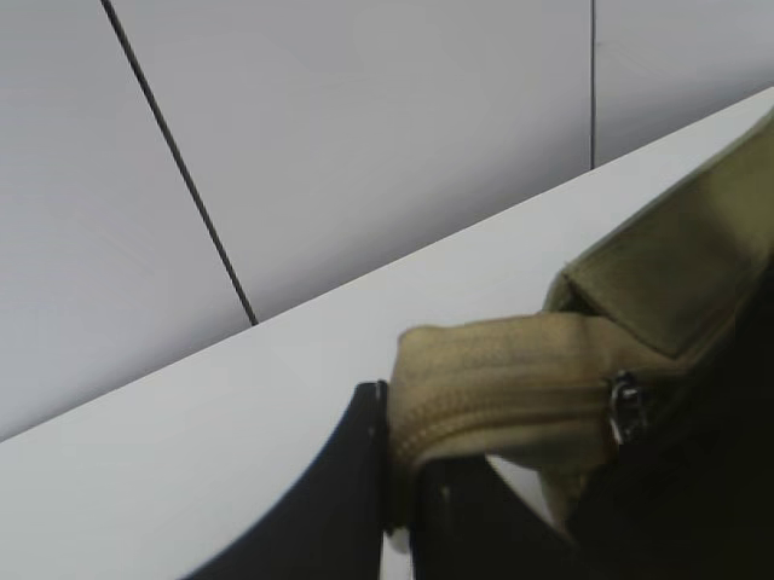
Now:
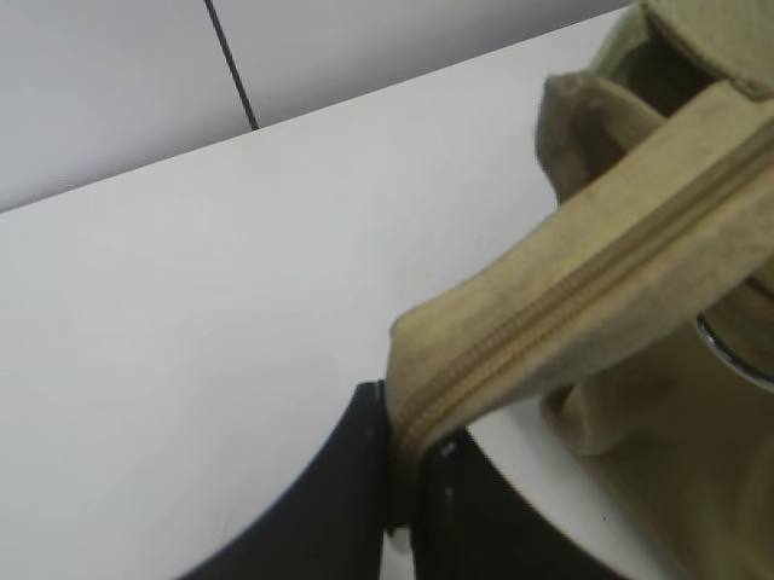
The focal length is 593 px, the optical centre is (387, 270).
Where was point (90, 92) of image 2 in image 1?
[98, 313]
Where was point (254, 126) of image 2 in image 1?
[254, 321]
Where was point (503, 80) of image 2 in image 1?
[479, 261]
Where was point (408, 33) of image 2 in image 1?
[388, 225]
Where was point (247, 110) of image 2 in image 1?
[246, 309]
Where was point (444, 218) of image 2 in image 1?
hidden
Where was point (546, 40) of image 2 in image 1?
[512, 221]
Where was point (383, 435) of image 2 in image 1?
on the gripper
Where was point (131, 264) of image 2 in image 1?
[134, 480]
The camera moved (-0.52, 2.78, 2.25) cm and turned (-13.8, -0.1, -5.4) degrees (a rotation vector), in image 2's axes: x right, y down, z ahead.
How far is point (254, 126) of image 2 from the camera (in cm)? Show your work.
Match in image 1: (254, 321)
Lens distortion: small
Without the rotation = (254, 321) rotated by (13.8, 0.1, 5.4) degrees = (256, 165)
Parallax in y = 165 - 126 = 39 px
Pixels from centre = 165 - 270 = -105 px
Depth = (focal length · move down - pixels from centre · move ahead) / parallax = (593 · 2.78 - (-105) · 2.25) / 39 = (1648.54 - (-236.25)) / 39 = 1884.79 / 39 = 48.3 cm
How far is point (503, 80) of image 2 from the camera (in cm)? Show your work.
Match in image 1: (479, 261)
Lens distortion: small
Without the rotation = (479, 261) rotated by (13.8, 0.1, 5.4) degrees = (490, 124)
Parallax in y = 124 - 80 = 44 px
Pixels from centre = 124 - 270 = -146 px
Depth = (focal length · move down - pixels from centre · move ahead) / parallax = (593 · 2.78 - (-146) · 2.25) / 44 = (1648.54 - (-328.5)) / 44 = 1977.04 / 44 = 44.9 cm
